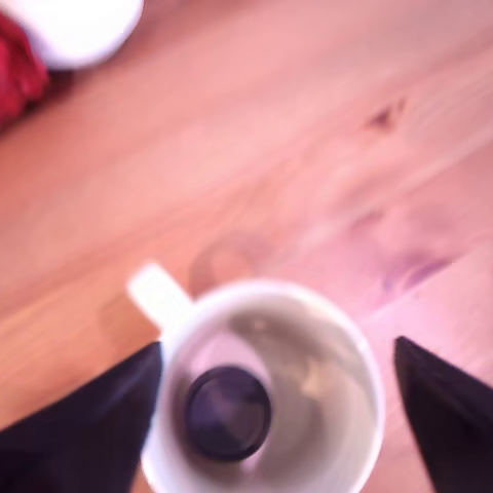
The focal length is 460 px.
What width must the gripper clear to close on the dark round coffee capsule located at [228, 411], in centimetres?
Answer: Something like 4.0 cm.
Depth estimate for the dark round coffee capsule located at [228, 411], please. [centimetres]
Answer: I'd estimate 21.7 cm.
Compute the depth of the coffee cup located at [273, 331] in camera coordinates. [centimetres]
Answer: I'd say 22.2 cm.
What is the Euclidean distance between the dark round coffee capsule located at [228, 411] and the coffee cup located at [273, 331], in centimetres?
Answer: The distance is about 4.3 cm.
